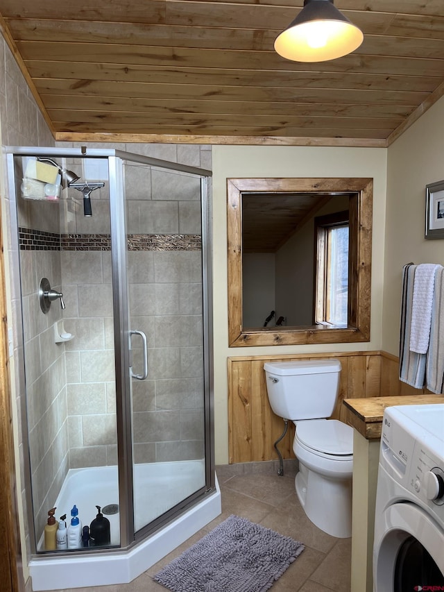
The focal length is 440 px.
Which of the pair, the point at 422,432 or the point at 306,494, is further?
the point at 306,494

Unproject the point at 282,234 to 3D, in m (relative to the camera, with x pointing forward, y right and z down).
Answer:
(4.71, 0.64, -0.65)

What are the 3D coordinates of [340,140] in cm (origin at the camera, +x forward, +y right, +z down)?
(284, 76, -99)

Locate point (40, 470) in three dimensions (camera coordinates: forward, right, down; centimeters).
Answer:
(220, -90, 86)

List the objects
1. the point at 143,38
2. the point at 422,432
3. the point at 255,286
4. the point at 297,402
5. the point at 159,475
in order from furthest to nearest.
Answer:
1. the point at 255,286
2. the point at 297,402
3. the point at 159,475
4. the point at 143,38
5. the point at 422,432

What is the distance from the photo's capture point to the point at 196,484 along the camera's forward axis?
251cm

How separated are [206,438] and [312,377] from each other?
765mm

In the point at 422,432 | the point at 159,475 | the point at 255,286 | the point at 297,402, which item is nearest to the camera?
the point at 422,432

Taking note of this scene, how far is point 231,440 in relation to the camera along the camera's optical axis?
2980 mm

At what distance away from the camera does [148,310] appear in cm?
229

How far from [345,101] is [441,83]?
48cm

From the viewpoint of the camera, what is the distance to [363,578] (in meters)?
1.58

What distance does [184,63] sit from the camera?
210 cm

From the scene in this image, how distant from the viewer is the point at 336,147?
2.86 m

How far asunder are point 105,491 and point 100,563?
0.43 metres

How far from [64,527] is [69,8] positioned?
2.26 metres

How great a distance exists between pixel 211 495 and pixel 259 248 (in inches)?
123

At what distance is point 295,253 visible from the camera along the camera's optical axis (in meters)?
4.73

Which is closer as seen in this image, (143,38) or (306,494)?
(143,38)

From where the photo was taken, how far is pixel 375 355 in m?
3.05

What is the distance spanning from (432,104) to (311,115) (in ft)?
2.11

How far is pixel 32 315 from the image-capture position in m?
2.11
